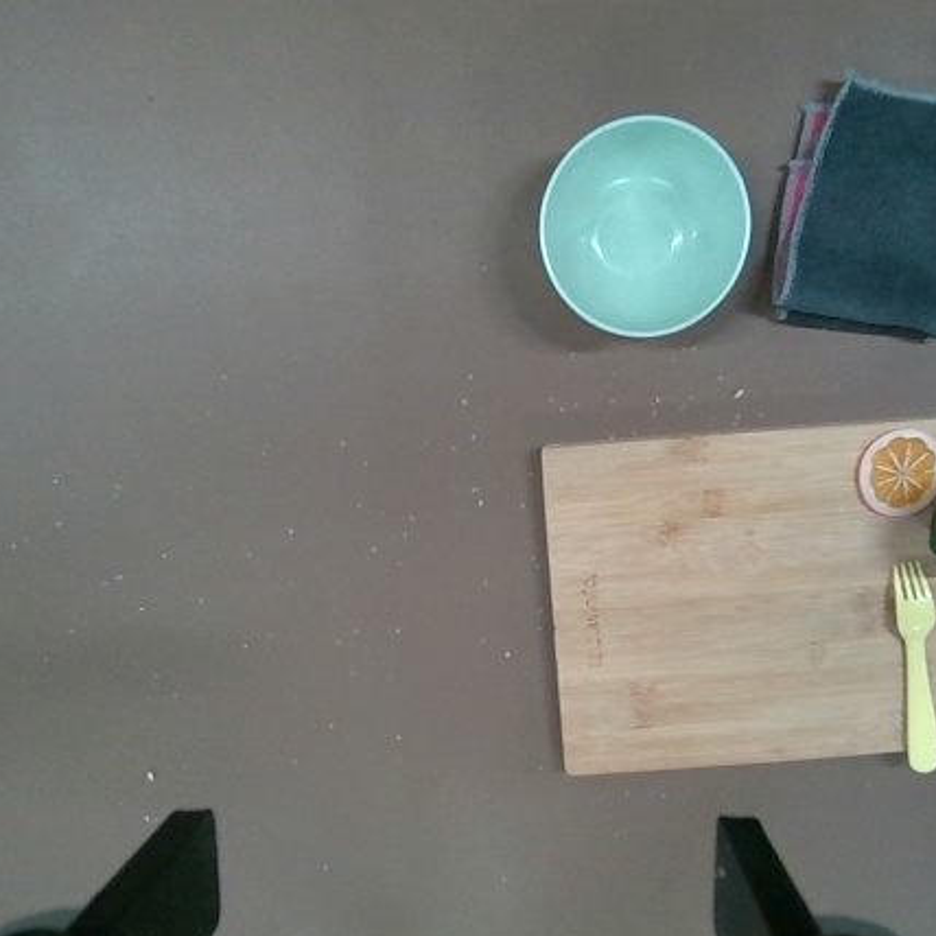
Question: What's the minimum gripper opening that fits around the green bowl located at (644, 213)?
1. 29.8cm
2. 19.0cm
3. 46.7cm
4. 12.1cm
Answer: 4. 12.1cm

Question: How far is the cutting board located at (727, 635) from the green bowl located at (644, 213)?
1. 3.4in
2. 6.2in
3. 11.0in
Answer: 3. 11.0in

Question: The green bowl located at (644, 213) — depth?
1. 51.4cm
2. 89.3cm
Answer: 1. 51.4cm

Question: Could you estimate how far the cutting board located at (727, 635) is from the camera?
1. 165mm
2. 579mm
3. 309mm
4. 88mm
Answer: 2. 579mm

